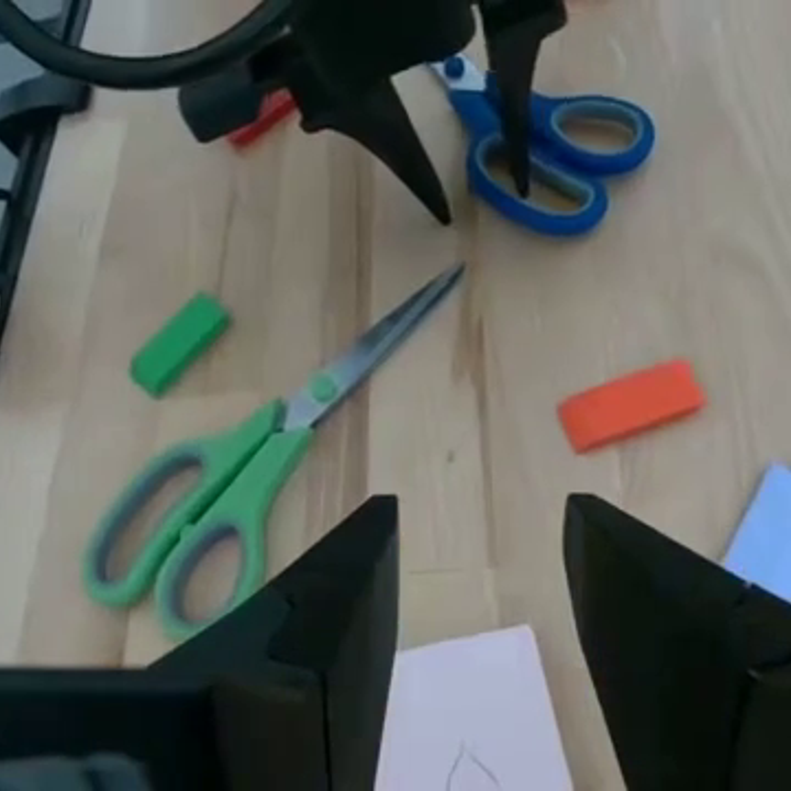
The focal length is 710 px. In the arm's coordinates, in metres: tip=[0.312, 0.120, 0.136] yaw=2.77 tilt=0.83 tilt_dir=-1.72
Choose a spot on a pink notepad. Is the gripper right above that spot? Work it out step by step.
Pink notepad: at (462, 715)
Spot straight below the gripper: (545, 635)
Offset right in the picture ≈ -0.027 m
Offset up in the picture ≈ -0.024 m
Picture right, in the arm's axes = (cos(yaw), sin(yaw)) = (cos(2.77), sin(2.77)) = (-0.932, 0.363)
Picture up, in the arm's axes = (-sin(yaw), cos(yaw)) = (-0.363, -0.932)
Move = offset right * picture right + offset up * picture up = -0.027 * (-0.932, 0.363) + (-0.024) * (-0.363, -0.932) = (0.034, 0.013) m
Target = tip + move = (0.312, 0.120) + (0.034, 0.013) = (0.346, 0.133) m
Distance to move = sqrt(0.034^2 + 0.013^2) = 0.036 m
Lined up (within 0.02 m)? 0.036 >= 0.02, so no
